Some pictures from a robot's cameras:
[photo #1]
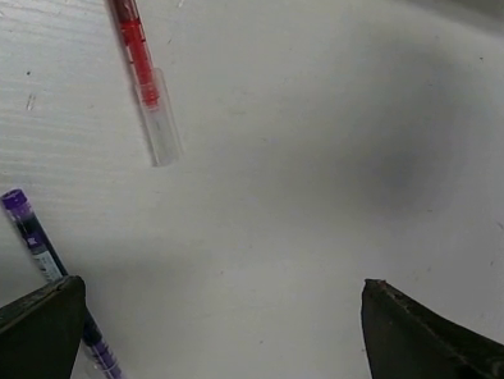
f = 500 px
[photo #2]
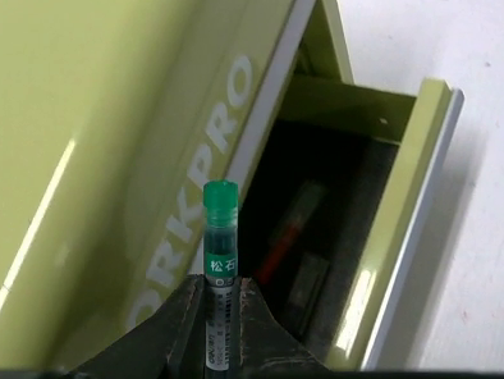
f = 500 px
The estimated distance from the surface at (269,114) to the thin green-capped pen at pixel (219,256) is 86 millimetres.
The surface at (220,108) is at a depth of 169 millimetres.
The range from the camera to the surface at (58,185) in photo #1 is 224 millimetres.
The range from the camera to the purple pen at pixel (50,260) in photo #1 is 222 millimetres.
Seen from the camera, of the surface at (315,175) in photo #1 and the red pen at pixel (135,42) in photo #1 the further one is the surface at (315,175) in photo #1.
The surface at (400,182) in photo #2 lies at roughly 228 millimetres from the camera.
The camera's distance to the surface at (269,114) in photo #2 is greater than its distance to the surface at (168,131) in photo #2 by 61 millimetres.
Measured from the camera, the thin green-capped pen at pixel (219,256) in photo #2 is 136 millimetres away.
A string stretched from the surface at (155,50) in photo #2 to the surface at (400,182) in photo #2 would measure 134 millimetres.
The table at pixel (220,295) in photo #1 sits 292 millimetres from the camera.
